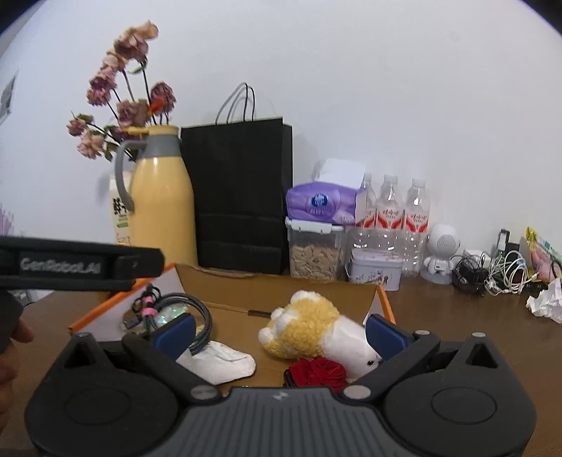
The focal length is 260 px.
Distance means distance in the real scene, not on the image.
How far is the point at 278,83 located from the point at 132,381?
0.656m

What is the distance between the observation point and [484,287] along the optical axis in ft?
1.542

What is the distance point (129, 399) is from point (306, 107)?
628mm

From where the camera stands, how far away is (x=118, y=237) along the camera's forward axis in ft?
1.767

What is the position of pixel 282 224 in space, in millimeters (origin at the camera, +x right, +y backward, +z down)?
(2, -520, -58)

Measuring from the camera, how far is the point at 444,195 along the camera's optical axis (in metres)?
0.527

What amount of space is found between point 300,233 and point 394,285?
0.216 m

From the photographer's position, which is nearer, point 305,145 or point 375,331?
point 375,331

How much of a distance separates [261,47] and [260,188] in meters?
0.394

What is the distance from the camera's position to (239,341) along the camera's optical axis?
33.4 centimetres

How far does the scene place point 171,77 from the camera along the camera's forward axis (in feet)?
1.893

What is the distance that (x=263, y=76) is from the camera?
536 mm

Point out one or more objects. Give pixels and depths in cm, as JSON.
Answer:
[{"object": "open orange-rimmed cardboard box", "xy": [281, 281], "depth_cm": 37.5}, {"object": "yellow-and-white plush toy", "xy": [316, 330], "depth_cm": 22.7}, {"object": "crumpled white tissue", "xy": [221, 362], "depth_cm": 27.3}]

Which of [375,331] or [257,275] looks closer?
[375,331]

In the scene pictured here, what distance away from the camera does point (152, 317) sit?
285mm

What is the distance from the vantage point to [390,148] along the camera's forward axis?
0.527 m

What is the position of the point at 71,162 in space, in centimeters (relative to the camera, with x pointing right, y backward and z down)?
(-84.2, -74.3, -36.4)

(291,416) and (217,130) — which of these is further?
(217,130)
